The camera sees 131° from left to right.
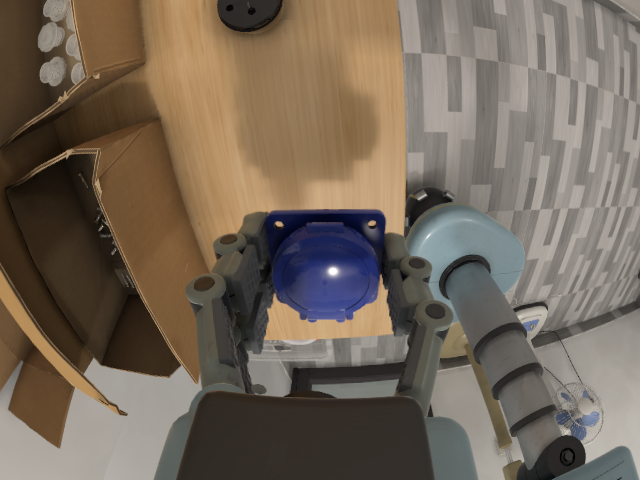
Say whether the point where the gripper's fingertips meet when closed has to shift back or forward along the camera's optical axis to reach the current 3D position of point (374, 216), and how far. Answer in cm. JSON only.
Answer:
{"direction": "back", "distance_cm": 1.9}

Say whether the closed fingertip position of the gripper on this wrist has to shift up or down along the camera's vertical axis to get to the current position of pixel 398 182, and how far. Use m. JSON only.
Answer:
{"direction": "up", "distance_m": 0.054}

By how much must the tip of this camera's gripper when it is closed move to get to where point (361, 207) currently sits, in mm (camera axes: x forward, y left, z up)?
(83, -31, 35)

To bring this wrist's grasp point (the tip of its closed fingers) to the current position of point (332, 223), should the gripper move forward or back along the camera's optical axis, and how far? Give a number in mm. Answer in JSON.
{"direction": "back", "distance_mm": 29}

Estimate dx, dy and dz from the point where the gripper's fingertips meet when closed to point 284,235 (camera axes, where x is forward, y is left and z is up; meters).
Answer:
(-0.012, 0.020, 0.010)

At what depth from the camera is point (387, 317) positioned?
29.4 centimetres

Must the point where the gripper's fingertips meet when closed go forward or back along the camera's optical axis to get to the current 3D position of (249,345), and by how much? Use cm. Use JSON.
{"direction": "back", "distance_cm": 2.9}

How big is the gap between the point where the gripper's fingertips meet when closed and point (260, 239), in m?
0.04

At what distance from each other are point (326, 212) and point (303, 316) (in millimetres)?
57

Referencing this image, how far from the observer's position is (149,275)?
0.17 meters

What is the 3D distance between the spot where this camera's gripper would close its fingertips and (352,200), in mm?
93

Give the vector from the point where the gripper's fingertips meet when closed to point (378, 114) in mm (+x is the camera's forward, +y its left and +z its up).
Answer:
(44, -40, 100)

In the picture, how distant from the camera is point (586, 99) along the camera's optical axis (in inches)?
27.77

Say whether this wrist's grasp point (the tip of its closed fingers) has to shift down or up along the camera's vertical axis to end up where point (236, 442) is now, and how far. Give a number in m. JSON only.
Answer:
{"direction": "down", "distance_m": 0.017}

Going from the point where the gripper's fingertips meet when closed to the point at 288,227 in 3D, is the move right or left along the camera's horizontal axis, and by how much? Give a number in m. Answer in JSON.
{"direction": "left", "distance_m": 0.018}

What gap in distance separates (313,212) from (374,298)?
62 mm

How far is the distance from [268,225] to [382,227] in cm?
5.4

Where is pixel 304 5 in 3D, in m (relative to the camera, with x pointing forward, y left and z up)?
(0.149, 0.011, 0.165)

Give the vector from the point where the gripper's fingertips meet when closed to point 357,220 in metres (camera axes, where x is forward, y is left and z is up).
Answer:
(-0.017, -0.014, 0.017)

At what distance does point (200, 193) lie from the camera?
22.6cm
